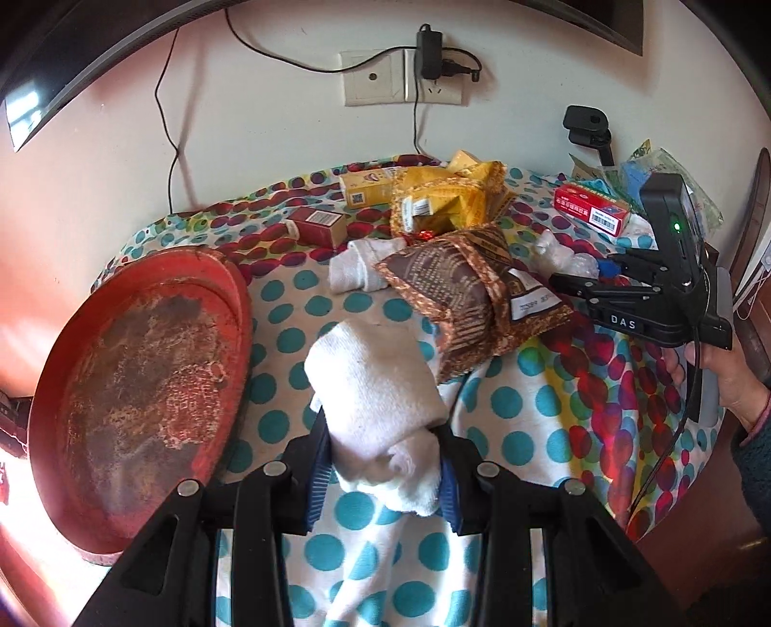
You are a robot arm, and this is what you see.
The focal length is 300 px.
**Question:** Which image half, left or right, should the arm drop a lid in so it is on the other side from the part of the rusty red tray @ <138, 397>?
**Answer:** Right

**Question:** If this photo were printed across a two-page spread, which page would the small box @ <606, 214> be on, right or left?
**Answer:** Right

